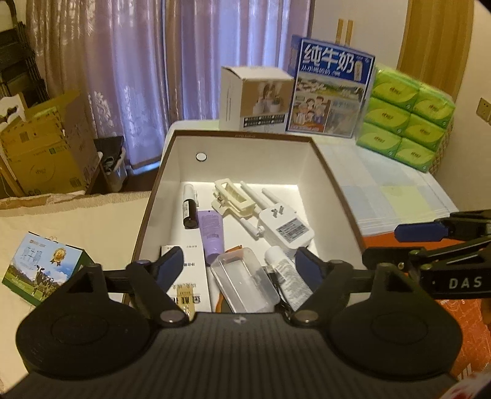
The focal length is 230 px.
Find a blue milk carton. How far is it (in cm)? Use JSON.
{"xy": [331, 92], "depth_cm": 55.3}
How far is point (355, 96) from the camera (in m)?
0.55
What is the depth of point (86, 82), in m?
1.13
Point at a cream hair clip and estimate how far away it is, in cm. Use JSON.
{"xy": [233, 199], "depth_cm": 38.1}
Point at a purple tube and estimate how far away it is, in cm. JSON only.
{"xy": [210, 233], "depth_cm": 33.6}
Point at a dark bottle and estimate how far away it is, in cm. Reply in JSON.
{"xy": [188, 208], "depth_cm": 37.2}
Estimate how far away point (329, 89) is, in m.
0.55
